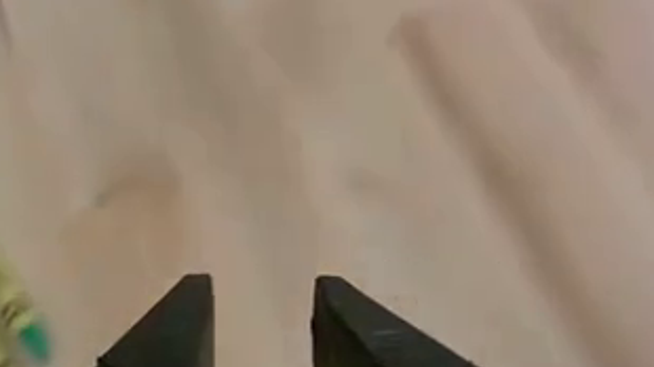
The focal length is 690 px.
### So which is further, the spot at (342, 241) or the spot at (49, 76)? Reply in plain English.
Ranking the spot at (342, 241) and the spot at (49, 76) by depth, the farther comes out as the spot at (49, 76).

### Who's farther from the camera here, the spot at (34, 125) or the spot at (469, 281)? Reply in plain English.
From the camera's viewpoint, the farther of the spot at (34, 125) and the spot at (469, 281) is the spot at (34, 125).

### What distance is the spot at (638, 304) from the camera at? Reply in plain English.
The camera is separated from the spot at (638, 304) by 21.0 cm.

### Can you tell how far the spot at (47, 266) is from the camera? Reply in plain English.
Looking through the camera, the spot at (47, 266) is about 23.3 cm away.

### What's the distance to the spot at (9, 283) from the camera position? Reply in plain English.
The z-distance from the camera to the spot at (9, 283) is 23.1 cm.

